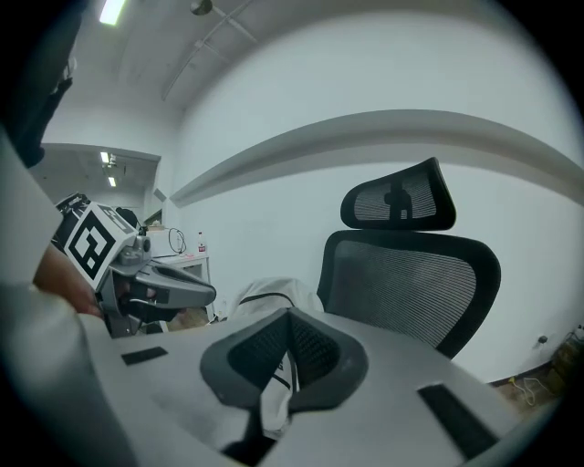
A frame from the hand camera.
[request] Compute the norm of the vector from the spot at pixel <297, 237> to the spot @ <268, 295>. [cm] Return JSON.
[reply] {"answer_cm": 41.3}
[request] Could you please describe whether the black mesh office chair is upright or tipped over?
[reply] The black mesh office chair is standing upright.
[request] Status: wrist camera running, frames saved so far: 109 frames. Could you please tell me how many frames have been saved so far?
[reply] 109 frames
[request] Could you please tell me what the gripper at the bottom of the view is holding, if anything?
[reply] Nothing clearly visible
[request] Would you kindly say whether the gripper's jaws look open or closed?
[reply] Closed, or nearly so
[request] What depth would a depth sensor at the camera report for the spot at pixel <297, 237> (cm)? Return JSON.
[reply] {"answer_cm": 68.8}
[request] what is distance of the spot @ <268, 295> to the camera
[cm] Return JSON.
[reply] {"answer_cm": 30.3}
